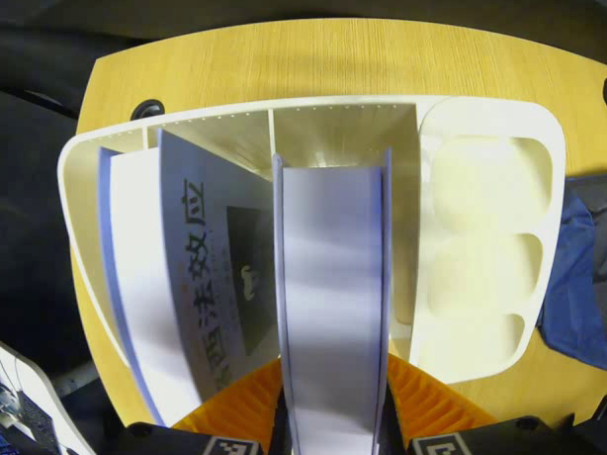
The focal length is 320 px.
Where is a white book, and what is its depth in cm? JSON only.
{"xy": [333, 300], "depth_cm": 10.3}
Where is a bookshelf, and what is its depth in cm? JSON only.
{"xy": [488, 153], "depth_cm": 16.1}
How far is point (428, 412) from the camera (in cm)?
8.7
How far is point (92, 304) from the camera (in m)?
0.329
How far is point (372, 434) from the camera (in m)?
0.103
